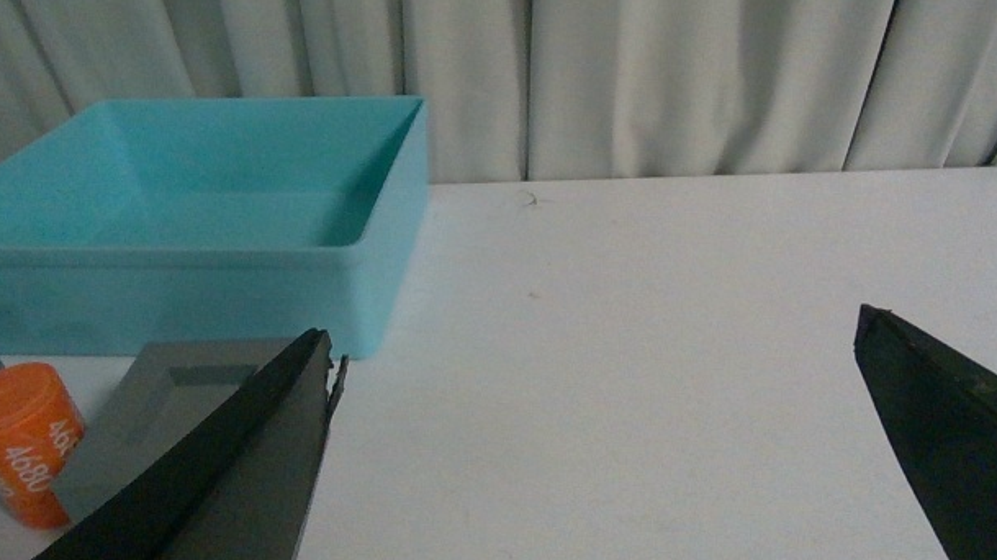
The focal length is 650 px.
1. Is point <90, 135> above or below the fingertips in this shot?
above
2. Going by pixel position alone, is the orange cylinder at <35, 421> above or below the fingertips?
below
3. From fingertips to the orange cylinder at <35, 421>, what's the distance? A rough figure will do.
0.35 m
